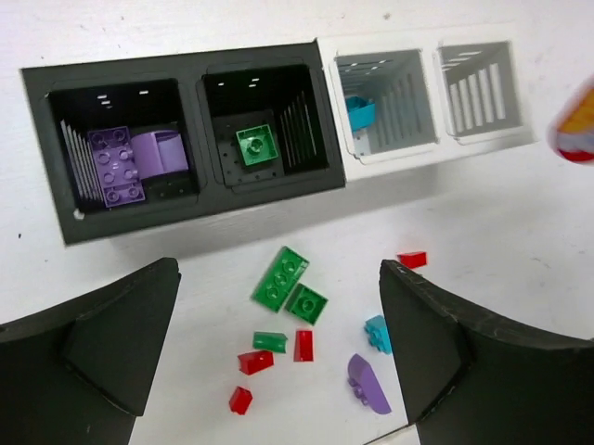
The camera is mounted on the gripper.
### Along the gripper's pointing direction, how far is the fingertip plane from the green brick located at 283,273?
12.0 cm or so.

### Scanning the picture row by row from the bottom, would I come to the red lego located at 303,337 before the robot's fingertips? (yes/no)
Yes.

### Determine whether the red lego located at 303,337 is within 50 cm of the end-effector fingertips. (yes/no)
Yes.

